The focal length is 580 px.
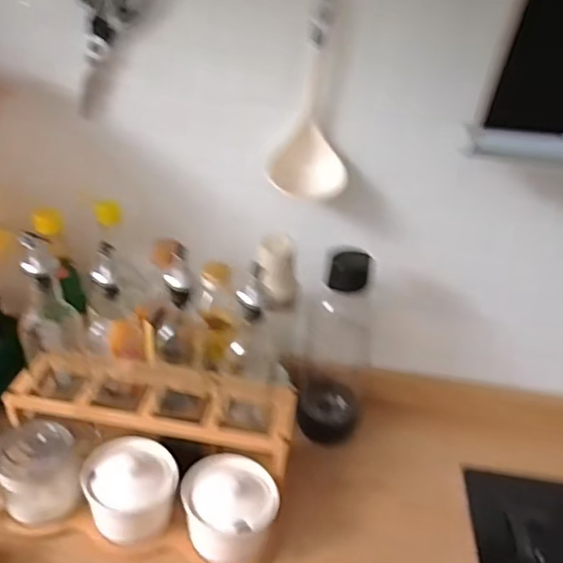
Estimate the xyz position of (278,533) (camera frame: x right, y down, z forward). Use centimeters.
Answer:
(-0.4, 28.3, 64.1)

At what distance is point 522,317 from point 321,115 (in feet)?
1.27

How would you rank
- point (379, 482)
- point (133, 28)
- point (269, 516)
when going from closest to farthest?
point (269, 516) < point (133, 28) < point (379, 482)

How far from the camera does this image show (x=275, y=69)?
2.114 ft

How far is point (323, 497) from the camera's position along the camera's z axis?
0.69m

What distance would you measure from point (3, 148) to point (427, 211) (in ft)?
1.75

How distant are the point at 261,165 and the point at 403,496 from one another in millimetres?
438

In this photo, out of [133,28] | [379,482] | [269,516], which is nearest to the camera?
[269,516]

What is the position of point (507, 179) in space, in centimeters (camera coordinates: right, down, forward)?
(27.7, -12.4, 73.1)

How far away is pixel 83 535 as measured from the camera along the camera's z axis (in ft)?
2.01

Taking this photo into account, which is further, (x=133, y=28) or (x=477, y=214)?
(x=477, y=214)

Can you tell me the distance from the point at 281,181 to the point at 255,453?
12.03 inches

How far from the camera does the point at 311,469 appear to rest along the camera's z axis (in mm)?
722

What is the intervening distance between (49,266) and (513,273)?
0.57m

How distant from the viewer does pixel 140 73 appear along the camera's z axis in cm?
66.7

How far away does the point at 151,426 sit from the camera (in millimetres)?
632

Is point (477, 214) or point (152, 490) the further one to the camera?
point (477, 214)

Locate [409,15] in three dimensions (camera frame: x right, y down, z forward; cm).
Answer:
(13.0, -27.0, 60.8)

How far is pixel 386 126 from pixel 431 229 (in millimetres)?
147

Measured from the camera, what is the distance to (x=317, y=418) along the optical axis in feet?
2.53

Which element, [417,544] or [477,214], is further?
[477,214]

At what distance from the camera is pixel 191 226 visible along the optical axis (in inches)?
28.55

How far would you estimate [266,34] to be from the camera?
0.63 meters
